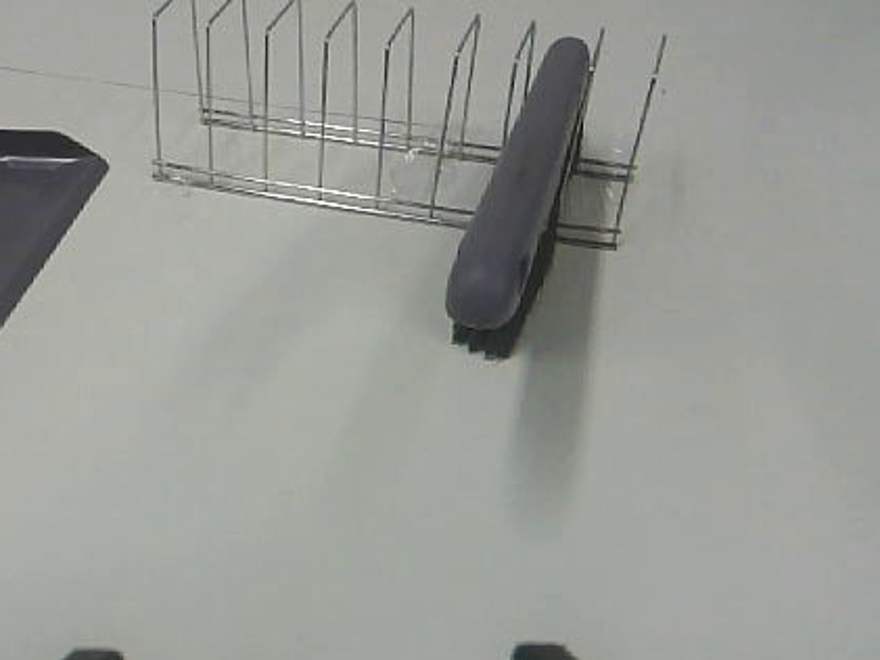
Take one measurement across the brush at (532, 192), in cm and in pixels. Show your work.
True size ≈ 17.7 cm
Edges: (464, 345), (591, 63)
Apparent size = √((591 - 464)² + (345 - 63)²) = 309 px
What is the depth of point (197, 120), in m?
0.73
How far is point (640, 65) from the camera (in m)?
0.80
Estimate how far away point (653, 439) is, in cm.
51.5
